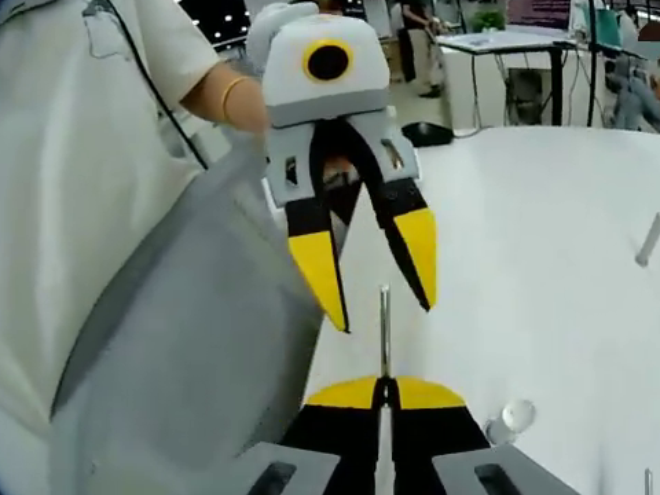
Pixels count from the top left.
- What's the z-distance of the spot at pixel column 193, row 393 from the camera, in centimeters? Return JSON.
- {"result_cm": 21.7}
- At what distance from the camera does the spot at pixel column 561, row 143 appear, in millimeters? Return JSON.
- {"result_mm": 360}
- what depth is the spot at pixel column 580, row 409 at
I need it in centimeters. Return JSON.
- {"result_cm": 12.4}
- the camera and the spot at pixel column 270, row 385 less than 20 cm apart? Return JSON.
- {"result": false}
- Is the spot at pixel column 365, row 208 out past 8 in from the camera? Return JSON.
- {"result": true}
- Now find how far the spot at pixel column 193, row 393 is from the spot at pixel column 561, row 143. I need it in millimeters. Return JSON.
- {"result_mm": 621}
